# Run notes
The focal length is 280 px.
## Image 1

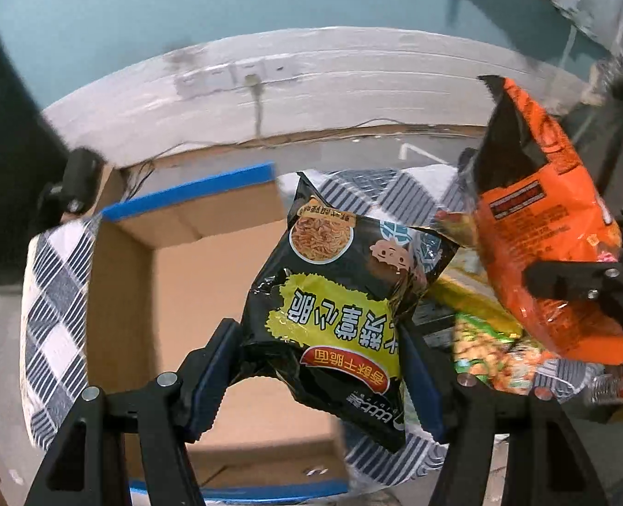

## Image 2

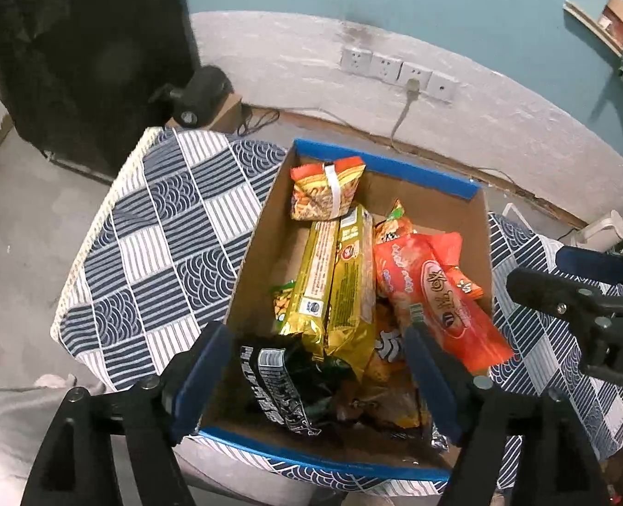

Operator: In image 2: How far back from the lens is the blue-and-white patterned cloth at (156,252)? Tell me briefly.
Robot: Approximately 36 cm.
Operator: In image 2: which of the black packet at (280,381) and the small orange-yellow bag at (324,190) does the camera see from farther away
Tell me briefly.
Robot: That would be the small orange-yellow bag.
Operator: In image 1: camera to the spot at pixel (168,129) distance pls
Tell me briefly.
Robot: It's about 78 cm away.
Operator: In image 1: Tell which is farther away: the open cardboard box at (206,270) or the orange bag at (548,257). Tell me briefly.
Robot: The open cardboard box, it's more distant.
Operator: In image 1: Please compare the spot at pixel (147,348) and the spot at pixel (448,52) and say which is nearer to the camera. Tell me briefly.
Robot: The spot at pixel (147,348), by the look of it.
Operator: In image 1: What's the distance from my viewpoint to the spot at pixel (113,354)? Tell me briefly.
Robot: Close to 24 cm.
